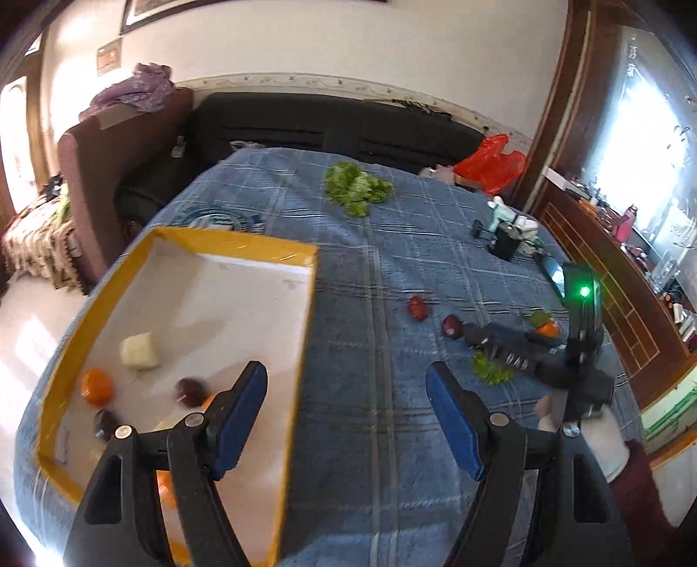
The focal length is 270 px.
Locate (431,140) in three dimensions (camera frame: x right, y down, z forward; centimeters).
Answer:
(47.8, -87.3, 129.7)

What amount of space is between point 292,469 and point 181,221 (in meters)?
0.376

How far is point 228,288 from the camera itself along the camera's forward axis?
0.290m

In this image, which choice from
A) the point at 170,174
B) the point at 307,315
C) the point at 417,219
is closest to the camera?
the point at 307,315

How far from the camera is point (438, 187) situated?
0.605 metres

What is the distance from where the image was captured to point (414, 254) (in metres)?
0.395

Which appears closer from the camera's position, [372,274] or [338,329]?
[338,329]

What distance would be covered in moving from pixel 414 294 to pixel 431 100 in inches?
62.91

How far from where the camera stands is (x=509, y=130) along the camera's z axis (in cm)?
134.6

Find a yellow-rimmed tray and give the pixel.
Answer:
[301,331]

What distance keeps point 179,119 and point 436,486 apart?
184.5cm

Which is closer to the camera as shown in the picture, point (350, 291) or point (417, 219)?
point (350, 291)

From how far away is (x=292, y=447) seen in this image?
0.188 metres

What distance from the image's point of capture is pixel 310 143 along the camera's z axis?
4.201ft

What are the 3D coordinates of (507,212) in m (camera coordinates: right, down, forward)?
(0.317, -0.161, 0.446)

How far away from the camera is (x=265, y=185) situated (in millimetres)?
472

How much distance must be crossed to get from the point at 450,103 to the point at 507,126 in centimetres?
45.8

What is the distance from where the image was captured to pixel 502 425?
64 millimetres
